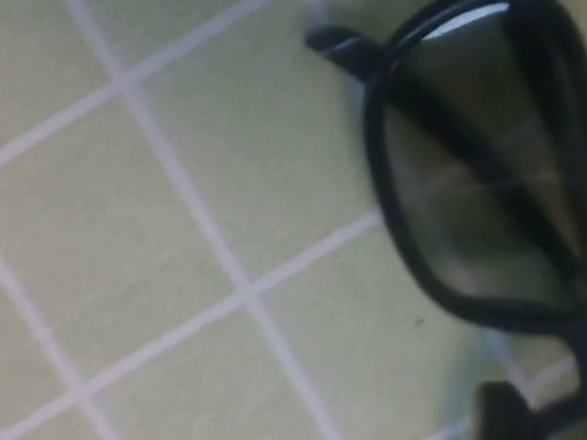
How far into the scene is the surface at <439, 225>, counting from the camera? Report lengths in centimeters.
17.5
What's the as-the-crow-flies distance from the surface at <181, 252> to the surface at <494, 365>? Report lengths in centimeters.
6.6
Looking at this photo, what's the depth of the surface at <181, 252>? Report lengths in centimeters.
17.7
